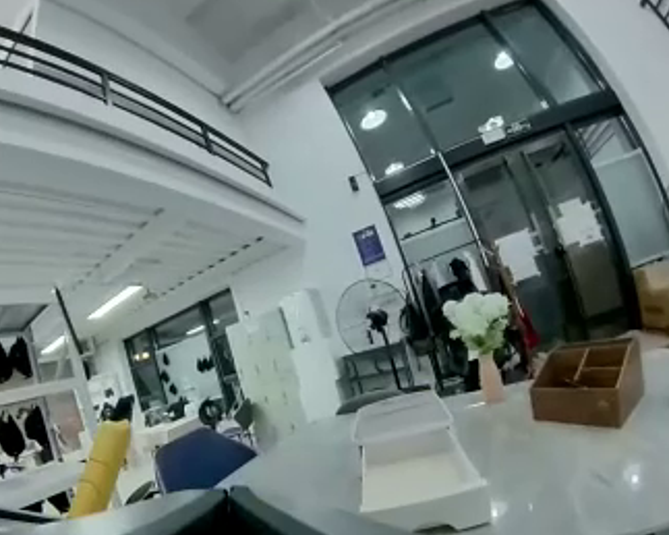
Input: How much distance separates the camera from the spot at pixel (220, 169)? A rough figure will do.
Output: about 279 centimetres
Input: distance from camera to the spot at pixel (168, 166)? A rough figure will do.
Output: about 220 centimetres
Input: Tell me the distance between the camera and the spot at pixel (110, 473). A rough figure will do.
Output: about 11 centimetres
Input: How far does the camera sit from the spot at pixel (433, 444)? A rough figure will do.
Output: about 57 centimetres
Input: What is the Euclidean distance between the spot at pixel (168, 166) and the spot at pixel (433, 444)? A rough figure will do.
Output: about 247 centimetres
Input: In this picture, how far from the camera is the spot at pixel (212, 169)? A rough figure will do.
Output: about 263 centimetres
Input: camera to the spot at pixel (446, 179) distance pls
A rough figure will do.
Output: about 421 centimetres
